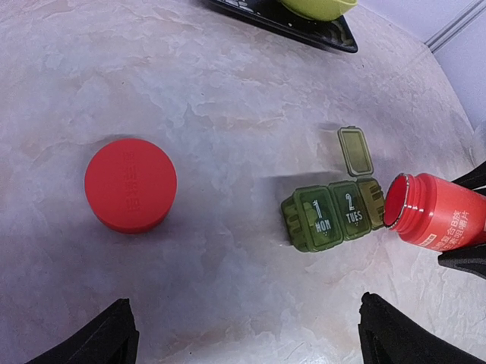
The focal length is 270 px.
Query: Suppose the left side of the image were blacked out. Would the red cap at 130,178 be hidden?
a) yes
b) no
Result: a)
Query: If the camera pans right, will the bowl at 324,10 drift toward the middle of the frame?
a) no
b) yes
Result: b)
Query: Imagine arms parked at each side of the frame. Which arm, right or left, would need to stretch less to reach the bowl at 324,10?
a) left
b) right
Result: b)
